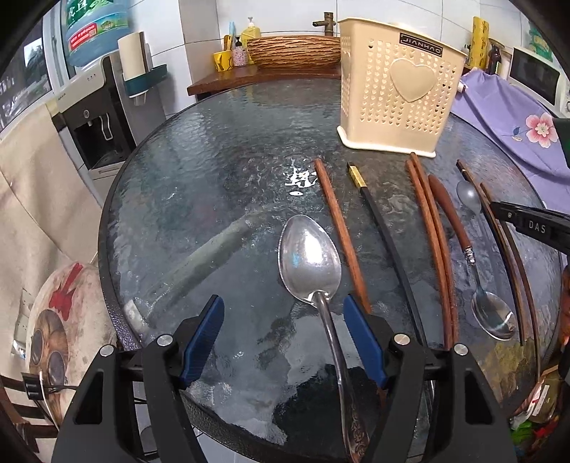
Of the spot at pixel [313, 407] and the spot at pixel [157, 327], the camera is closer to the spot at pixel [313, 407].
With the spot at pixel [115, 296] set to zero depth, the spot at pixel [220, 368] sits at -2.7cm.
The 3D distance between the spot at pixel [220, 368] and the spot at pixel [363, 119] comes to 25.9cm.
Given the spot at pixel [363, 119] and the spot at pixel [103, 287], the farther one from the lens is the spot at pixel [363, 119].
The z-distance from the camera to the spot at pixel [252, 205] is 18.2cm.
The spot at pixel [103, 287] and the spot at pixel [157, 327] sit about 7.4cm from each other.
